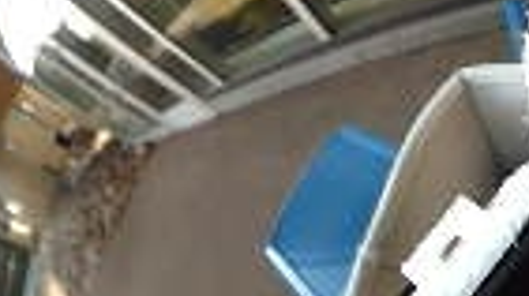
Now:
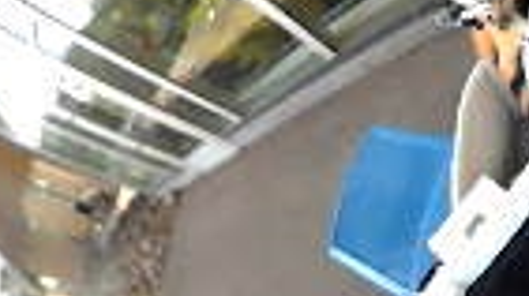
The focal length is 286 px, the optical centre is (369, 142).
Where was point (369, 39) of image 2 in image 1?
[369, 29]
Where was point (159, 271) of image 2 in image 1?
[116, 220]
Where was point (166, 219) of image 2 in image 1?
[134, 169]
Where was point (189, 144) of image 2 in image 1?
[170, 99]
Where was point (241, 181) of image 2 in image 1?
[211, 147]
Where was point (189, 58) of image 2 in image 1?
[192, 14]
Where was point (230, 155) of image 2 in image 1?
[206, 119]
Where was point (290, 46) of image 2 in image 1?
[288, 21]
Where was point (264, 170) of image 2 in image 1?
[236, 142]
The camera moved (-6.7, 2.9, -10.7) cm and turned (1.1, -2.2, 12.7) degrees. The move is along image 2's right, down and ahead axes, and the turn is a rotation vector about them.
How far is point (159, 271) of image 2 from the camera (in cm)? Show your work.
In image 1: (116, 220)
Lens distortion: too large to triangulate
Estimated depth ≈ 310.5 cm
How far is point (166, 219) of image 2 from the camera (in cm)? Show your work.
In image 1: (134, 169)
Lens distortion: too large to triangulate
Estimated depth ≈ 344.2 cm
